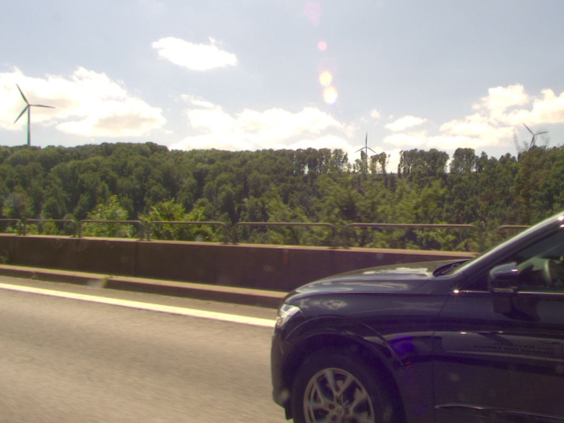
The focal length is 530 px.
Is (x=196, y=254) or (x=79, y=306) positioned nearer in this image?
(x=79, y=306)

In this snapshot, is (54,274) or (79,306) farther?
(54,274)

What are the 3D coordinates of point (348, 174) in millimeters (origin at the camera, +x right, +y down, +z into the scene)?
(1723, -924, 13447)

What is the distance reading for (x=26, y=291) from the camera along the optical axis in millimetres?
11060

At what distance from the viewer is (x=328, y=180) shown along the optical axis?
12971 millimetres

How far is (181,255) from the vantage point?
425 inches

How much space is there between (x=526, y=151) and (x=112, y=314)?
878 centimetres

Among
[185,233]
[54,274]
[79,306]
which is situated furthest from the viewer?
[185,233]

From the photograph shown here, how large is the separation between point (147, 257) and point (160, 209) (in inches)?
455

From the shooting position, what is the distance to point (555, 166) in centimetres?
1152

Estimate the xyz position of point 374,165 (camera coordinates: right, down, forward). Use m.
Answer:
(2.39, -1.14, 13.36)

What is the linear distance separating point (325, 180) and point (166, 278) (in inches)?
172

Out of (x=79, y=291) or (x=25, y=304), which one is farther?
(x=79, y=291)

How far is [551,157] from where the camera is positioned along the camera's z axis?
11.4 meters

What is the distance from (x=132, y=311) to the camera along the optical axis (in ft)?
28.8

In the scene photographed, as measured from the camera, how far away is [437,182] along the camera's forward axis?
13217 mm

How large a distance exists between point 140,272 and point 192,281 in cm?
161

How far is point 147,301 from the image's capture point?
9.53 meters

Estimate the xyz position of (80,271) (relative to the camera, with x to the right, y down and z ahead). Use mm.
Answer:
(-4491, 1291, 12857)

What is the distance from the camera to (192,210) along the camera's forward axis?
22.7 meters

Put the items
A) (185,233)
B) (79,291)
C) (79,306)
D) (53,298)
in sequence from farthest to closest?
1. (185,233)
2. (79,291)
3. (53,298)
4. (79,306)

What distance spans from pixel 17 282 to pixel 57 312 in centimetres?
414

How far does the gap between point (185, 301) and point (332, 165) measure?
5575 millimetres
